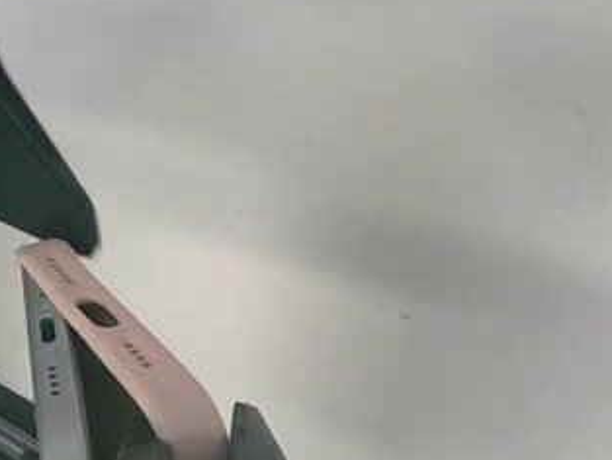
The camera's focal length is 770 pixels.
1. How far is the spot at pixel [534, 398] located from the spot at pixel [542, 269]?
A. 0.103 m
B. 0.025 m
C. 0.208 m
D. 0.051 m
D
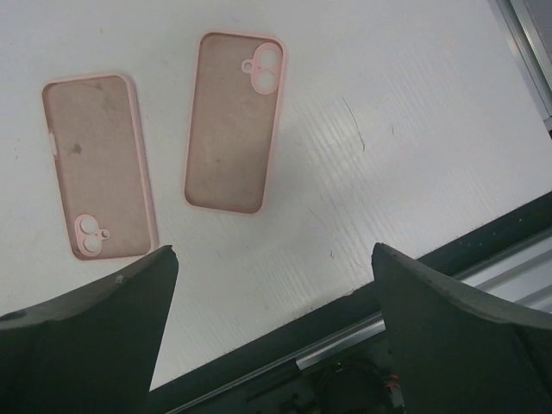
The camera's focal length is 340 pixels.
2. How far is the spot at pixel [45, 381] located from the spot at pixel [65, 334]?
0.009 m.
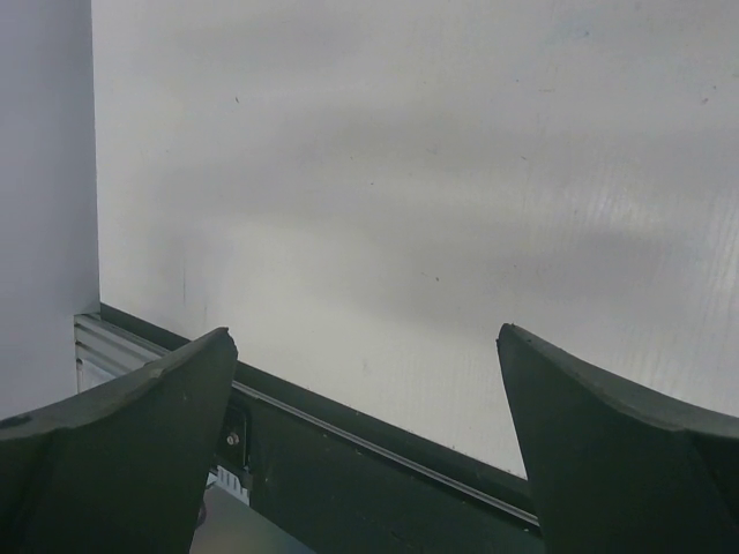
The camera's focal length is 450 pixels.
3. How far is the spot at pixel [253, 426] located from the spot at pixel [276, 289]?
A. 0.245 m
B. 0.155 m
B
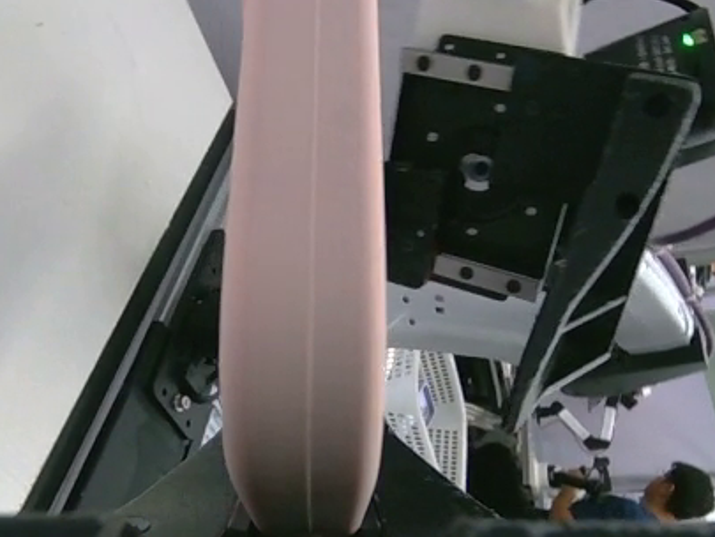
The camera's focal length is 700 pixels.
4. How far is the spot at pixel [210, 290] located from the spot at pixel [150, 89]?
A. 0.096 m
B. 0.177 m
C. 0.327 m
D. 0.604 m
B
